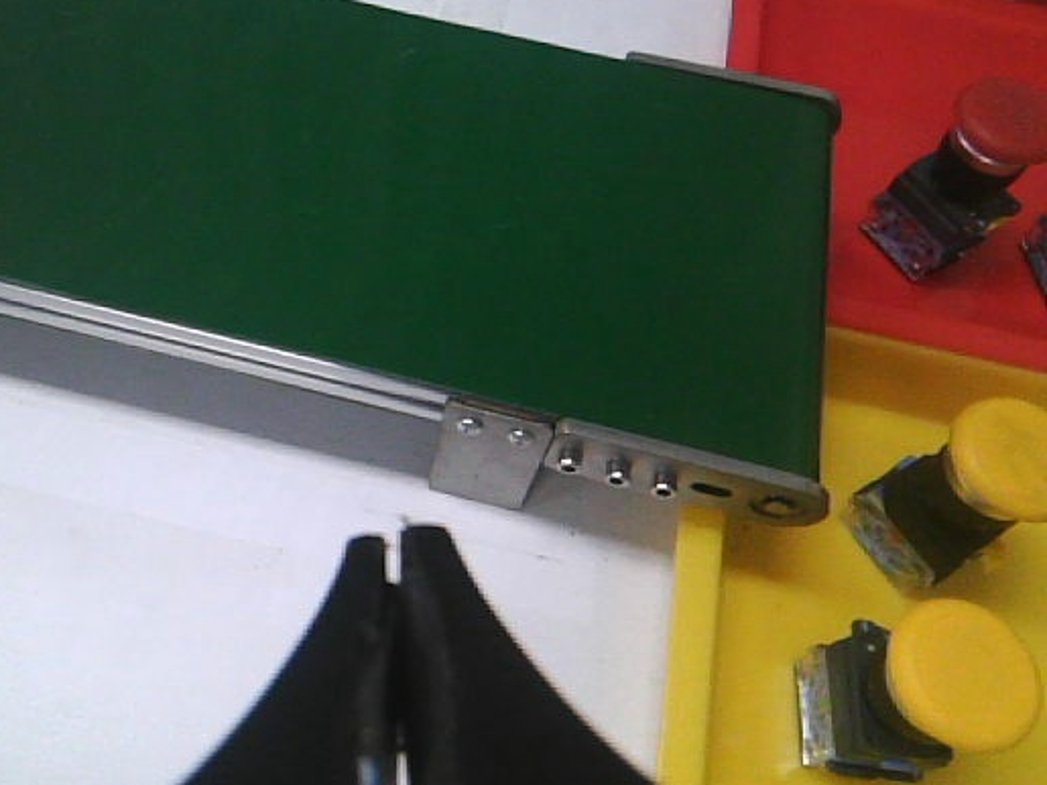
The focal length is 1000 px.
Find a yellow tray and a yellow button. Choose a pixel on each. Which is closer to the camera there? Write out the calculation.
Yellow tray: at (765, 592), depth ≈ 33.9 cm
Yellow button: at (958, 670), depth ≈ 25.3 cm
Comparison: 25.3 < 33.9
Answer: yellow button
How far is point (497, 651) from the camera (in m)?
0.085
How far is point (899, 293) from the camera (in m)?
0.399
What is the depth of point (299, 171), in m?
0.332
